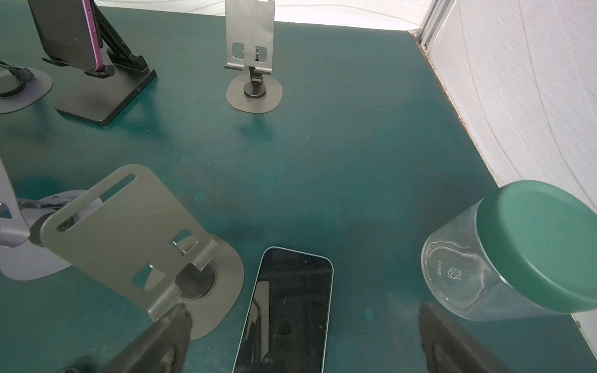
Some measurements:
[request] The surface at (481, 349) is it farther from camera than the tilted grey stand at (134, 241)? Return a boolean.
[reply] False
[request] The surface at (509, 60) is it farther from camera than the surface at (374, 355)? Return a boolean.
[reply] True
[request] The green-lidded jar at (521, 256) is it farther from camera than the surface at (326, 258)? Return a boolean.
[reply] False
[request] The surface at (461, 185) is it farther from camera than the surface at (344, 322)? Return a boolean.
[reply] True
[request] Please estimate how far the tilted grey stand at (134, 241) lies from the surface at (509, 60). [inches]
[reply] Approximately 20.8 in
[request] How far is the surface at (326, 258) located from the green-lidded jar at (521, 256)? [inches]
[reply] Approximately 5.9 in
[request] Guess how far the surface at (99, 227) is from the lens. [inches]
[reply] Approximately 5.2 in
